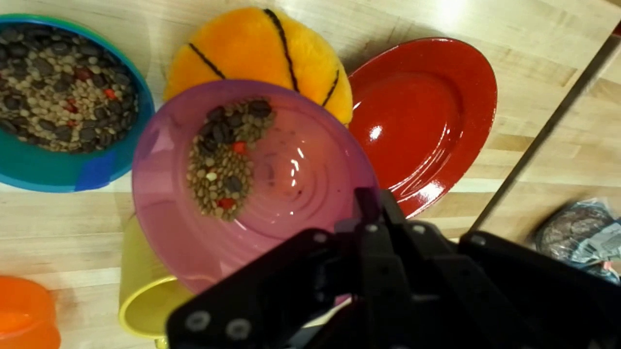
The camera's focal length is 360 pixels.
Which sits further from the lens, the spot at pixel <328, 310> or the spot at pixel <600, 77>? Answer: the spot at pixel <600, 77>
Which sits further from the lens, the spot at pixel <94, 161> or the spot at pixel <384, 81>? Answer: the spot at pixel <384, 81>
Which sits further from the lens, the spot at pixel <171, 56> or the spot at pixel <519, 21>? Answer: the spot at pixel <519, 21>
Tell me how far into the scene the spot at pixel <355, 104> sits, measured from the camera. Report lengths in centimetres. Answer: about 36.1 cm
